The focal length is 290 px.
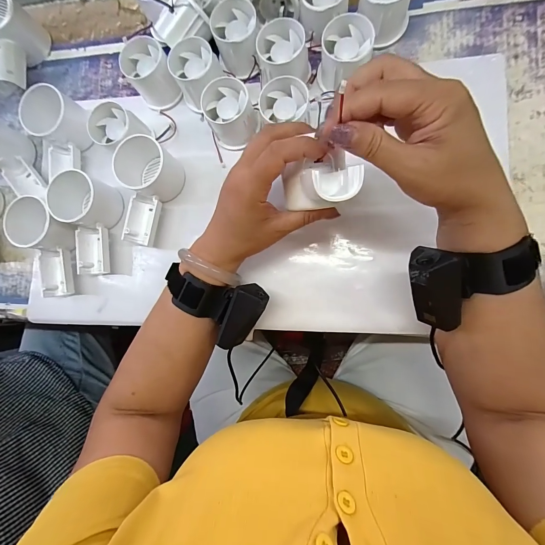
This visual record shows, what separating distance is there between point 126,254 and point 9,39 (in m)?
0.31

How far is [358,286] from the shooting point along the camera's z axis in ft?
1.04

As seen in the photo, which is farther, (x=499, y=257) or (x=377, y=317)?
(x=377, y=317)

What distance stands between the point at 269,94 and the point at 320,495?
0.35m

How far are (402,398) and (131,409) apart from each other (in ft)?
1.18

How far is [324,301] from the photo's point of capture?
0.32 metres

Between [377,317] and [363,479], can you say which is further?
[377,317]

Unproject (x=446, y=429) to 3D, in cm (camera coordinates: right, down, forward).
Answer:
(22.6, 20.3, 37.7)

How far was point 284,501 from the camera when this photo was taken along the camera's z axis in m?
0.19

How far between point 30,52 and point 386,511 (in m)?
0.64

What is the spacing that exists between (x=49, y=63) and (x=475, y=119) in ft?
1.74

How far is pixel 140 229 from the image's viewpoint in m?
0.35

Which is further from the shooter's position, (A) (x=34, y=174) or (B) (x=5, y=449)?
(B) (x=5, y=449)

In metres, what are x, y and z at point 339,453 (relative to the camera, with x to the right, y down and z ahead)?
(0.050, 0.137, 0.219)

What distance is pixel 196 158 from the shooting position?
0.36m

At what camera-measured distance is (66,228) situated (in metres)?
0.34

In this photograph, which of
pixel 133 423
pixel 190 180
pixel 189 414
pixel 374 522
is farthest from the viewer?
pixel 189 414

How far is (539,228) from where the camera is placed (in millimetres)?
291

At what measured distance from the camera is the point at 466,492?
0.20m

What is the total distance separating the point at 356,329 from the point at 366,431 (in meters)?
0.10

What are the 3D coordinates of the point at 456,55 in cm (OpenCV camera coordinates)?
(19.6, -23.1, 31.1)

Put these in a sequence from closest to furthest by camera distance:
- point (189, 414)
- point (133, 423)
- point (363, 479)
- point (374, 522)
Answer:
point (374, 522)
point (363, 479)
point (133, 423)
point (189, 414)

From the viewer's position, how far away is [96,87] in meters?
0.39
